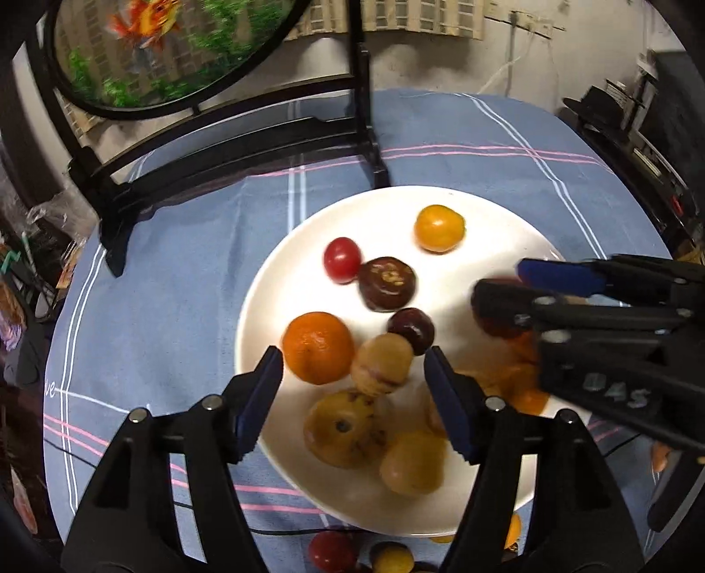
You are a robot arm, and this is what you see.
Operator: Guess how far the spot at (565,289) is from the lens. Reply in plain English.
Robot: That's 0.113 meters.
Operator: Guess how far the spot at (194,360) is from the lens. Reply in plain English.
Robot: That's 0.179 meters.
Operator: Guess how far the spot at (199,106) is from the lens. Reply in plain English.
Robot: That's 0.199 meters.
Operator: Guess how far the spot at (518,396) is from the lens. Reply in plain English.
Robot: That's 0.123 meters.
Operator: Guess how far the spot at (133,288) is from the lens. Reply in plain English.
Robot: That's 0.223 meters.
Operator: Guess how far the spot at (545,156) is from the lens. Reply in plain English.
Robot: That's 0.273 meters.
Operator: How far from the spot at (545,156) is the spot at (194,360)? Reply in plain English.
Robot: Just about 0.463 meters.
